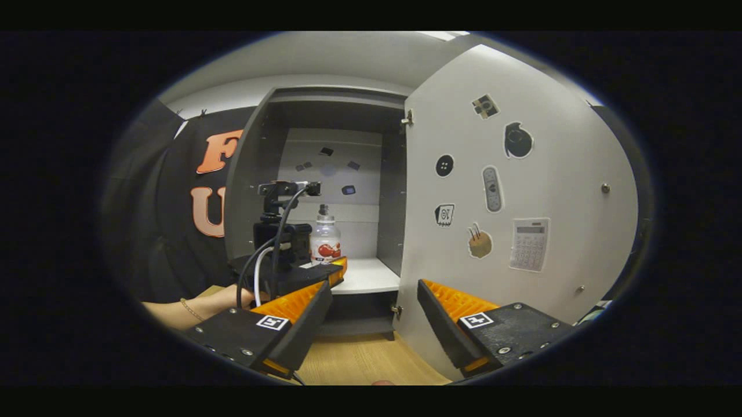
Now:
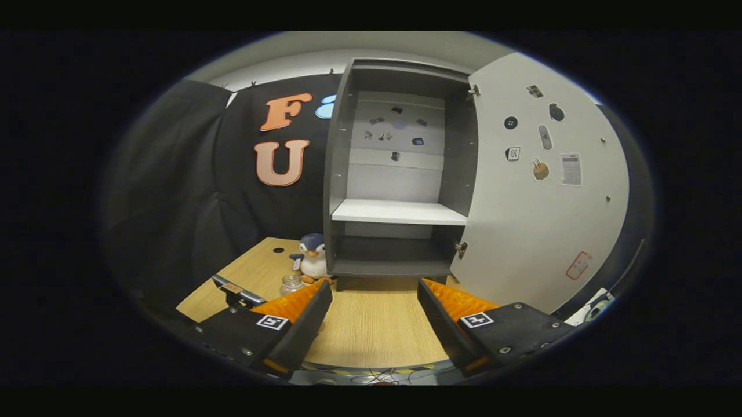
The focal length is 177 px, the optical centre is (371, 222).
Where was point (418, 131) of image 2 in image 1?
[349, 177]
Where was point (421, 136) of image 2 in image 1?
[352, 183]
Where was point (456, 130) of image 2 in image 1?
[391, 173]
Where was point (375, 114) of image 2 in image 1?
[302, 158]
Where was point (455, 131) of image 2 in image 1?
[390, 175]
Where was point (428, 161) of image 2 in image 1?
[360, 212]
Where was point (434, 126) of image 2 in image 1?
[368, 169]
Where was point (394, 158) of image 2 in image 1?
[322, 212]
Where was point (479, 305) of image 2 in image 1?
on the gripper
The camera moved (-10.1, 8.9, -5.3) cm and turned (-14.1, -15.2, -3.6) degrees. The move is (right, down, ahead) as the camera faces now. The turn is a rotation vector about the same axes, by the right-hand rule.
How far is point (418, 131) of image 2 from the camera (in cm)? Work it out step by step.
Match in image 1: (349, 177)
Lens distortion: too large to triangulate
Depth by eye ≈ 61.5 cm
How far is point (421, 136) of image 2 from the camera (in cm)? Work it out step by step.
Match in image 1: (352, 183)
Lens distortion: too large to triangulate
Depth by eye ≈ 62.3 cm
